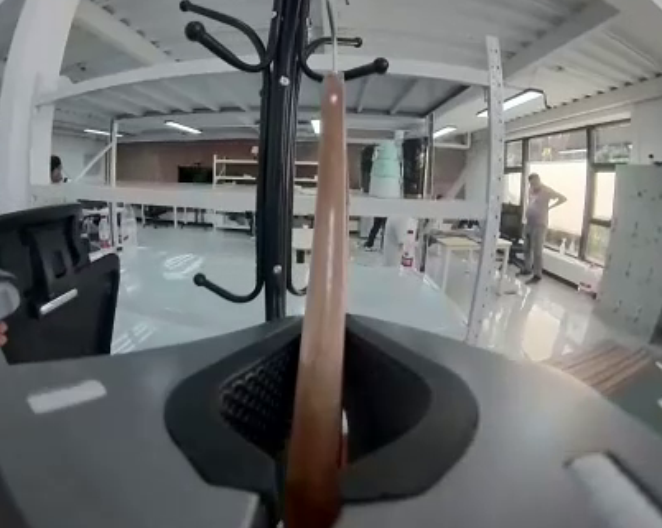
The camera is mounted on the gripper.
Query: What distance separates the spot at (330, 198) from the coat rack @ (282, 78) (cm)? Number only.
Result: 25.2
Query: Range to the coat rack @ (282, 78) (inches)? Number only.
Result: 9.7
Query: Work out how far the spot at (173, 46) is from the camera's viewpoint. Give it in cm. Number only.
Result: 166.3
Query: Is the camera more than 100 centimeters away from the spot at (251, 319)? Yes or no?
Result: no
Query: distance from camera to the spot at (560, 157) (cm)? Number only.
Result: 296.2
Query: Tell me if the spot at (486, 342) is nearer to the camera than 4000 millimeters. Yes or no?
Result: yes
